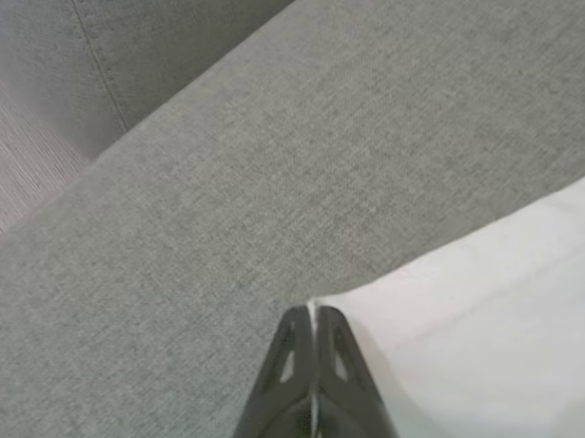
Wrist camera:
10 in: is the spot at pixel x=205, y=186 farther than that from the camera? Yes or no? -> no
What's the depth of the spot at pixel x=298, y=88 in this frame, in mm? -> Roughly 161 mm from the viewpoint.
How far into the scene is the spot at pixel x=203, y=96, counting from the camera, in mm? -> Maybe 168 mm.
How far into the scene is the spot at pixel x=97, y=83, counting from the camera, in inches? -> Depth: 11.1 in.
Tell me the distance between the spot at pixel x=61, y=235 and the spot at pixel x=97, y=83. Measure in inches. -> Looks like 6.2 in.
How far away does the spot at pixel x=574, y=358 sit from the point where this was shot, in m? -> I'd estimate 0.117 m.
